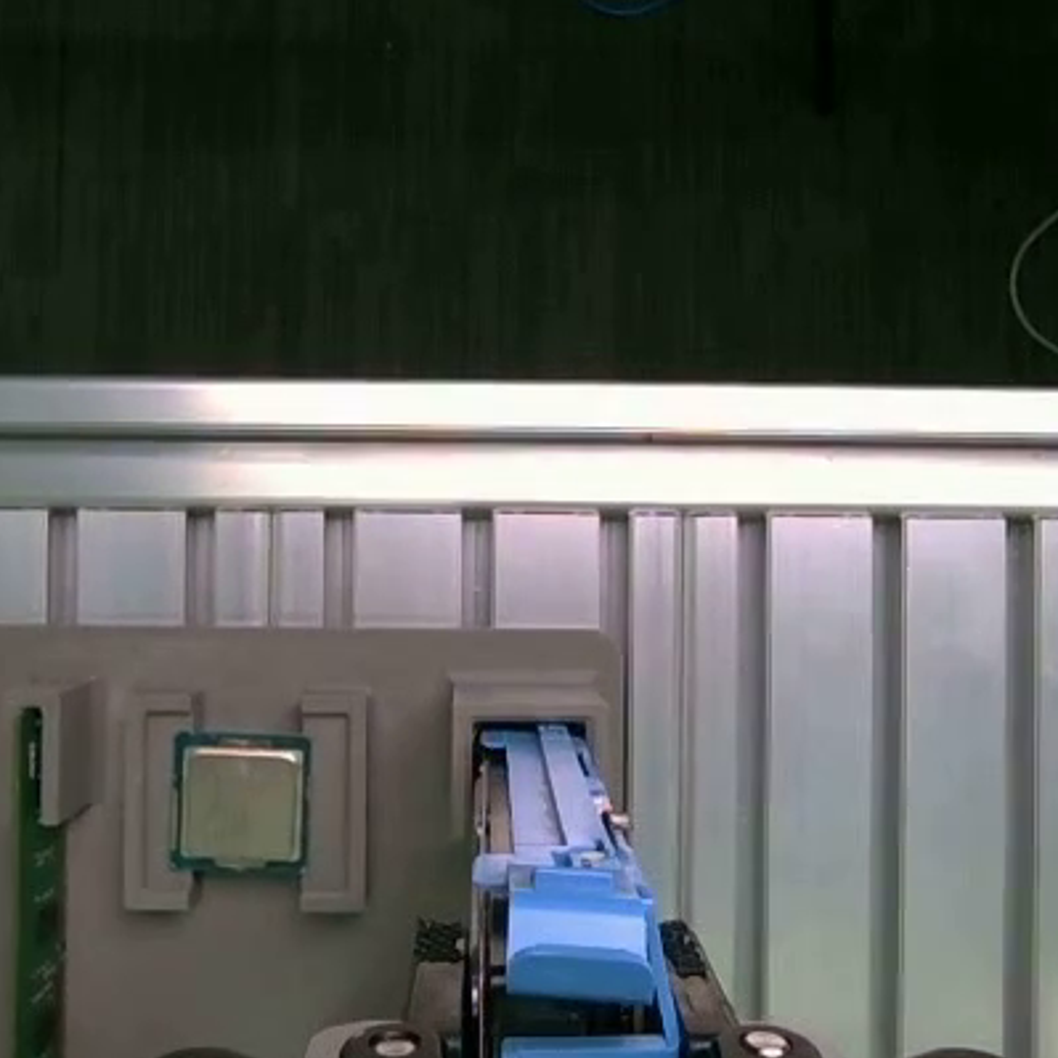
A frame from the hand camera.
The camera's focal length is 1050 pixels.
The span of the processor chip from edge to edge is 4 centimetres.
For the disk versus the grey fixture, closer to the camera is the disk.
